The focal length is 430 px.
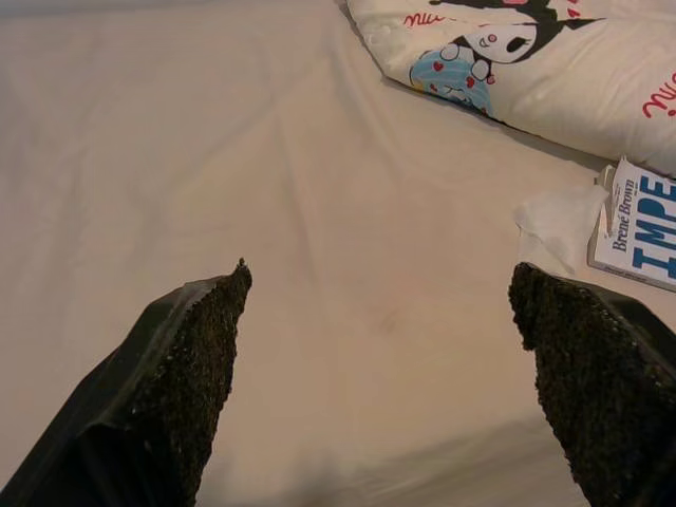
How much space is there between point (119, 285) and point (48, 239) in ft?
0.395

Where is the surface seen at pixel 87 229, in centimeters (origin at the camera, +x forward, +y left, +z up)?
(50.2, 29.0, 2.2)

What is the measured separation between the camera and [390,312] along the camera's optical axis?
1.404ft

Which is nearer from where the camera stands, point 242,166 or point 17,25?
point 242,166

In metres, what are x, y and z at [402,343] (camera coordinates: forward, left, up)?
(0.407, -0.064, -0.090)

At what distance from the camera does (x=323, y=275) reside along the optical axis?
0.458m

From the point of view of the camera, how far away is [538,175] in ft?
1.731

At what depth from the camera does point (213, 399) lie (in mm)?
85

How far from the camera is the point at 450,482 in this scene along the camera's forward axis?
34.4 centimetres

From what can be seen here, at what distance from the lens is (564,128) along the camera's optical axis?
524 mm

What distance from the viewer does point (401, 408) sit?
37.4cm

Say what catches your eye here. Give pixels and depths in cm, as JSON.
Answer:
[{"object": "crumpled white tissue", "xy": [561, 218], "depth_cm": 48.1}]

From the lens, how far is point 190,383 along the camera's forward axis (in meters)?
0.074

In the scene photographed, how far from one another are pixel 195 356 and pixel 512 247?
447 mm

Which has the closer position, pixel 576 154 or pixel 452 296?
pixel 452 296

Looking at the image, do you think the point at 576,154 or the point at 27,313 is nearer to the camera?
the point at 27,313

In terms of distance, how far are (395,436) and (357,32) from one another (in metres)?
0.680

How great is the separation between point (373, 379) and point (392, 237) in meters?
0.166
